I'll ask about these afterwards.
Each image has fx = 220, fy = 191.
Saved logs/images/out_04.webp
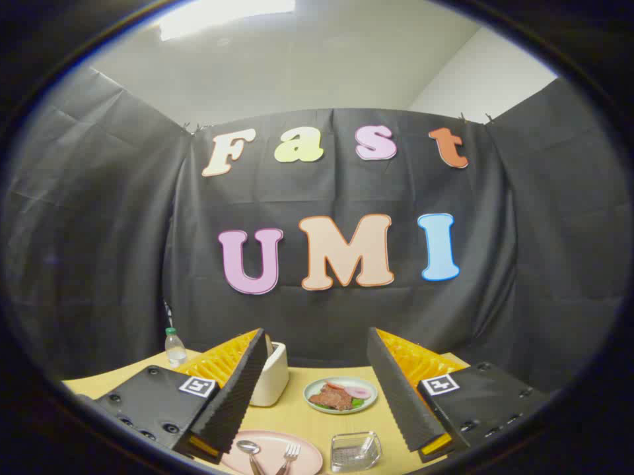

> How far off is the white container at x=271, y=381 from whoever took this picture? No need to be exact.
0.40 meters
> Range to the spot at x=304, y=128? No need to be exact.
0.97 meters
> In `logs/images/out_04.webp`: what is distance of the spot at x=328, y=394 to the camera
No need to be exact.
0.42 meters
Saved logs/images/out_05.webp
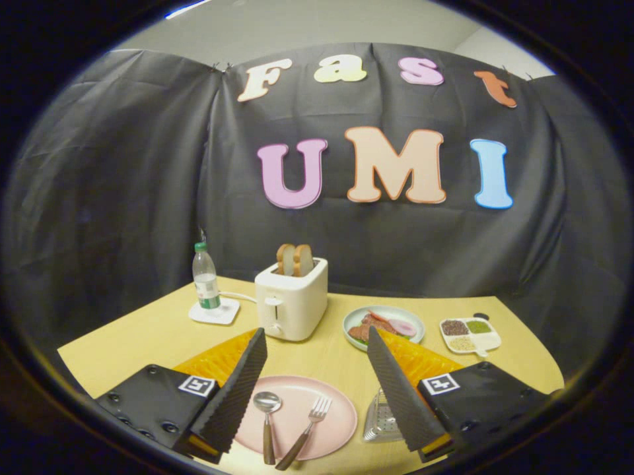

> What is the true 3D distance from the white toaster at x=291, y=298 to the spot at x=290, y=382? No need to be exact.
0.19 meters
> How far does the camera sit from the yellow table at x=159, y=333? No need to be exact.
0.38 meters
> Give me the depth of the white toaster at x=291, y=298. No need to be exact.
0.41 meters
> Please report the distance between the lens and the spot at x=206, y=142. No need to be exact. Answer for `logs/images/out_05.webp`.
0.88 meters
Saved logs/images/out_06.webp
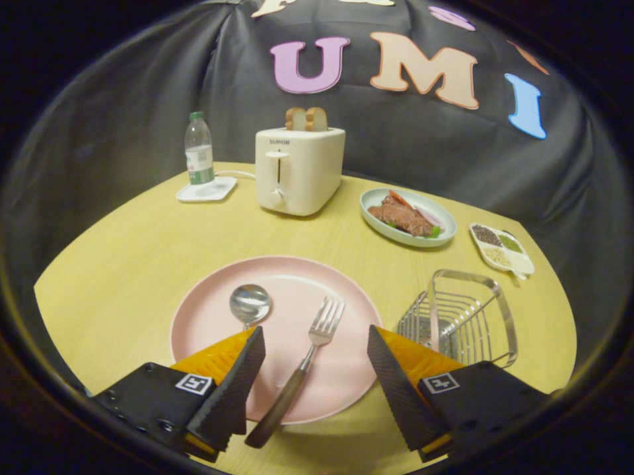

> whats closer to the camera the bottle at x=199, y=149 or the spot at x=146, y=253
the spot at x=146, y=253
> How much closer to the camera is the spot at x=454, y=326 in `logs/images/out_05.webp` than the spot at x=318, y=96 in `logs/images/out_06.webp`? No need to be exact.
0.13 meters
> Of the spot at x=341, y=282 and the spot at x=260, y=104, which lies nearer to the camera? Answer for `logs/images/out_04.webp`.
the spot at x=341, y=282
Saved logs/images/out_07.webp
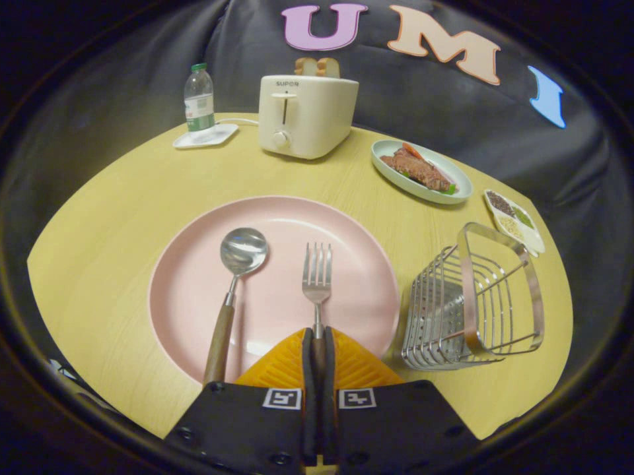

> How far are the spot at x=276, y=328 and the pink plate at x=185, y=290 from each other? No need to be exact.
0.09 meters
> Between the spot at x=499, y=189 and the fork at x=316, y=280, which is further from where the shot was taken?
the spot at x=499, y=189
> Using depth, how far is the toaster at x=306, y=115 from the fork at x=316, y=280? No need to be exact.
0.26 meters
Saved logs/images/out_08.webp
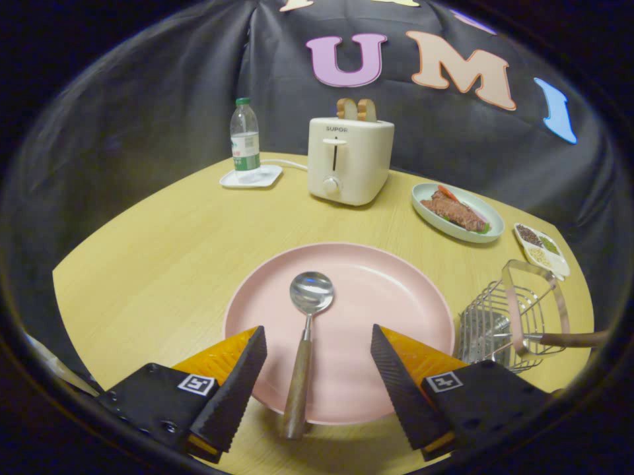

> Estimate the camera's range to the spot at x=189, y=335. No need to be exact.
0.17 meters
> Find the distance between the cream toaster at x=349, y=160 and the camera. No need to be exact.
0.32 meters
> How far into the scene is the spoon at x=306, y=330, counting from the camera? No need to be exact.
0.17 meters
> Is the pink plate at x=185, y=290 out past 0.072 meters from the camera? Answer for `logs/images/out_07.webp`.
yes
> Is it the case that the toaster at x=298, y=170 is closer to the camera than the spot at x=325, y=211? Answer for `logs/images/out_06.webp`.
yes
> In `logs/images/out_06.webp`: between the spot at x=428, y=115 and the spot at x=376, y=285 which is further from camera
the spot at x=428, y=115
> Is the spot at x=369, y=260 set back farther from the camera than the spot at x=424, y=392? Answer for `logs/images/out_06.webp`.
yes
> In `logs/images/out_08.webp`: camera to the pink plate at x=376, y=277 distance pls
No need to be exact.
0.23 meters
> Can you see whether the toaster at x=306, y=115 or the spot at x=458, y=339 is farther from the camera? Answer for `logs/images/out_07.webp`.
the toaster at x=306, y=115
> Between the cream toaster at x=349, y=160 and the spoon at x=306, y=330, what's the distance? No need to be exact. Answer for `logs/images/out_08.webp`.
0.28 meters
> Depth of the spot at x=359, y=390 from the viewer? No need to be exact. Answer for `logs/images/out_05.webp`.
0.28 meters
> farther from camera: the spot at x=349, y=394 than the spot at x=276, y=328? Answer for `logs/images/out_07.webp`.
no
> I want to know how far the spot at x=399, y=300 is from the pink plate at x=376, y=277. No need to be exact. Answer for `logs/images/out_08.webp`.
0.04 meters
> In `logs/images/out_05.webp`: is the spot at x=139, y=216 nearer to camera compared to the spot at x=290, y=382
no
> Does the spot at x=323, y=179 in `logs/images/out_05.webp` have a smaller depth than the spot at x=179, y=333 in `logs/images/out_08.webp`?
no
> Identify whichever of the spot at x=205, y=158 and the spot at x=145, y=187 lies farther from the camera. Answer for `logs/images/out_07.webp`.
the spot at x=205, y=158
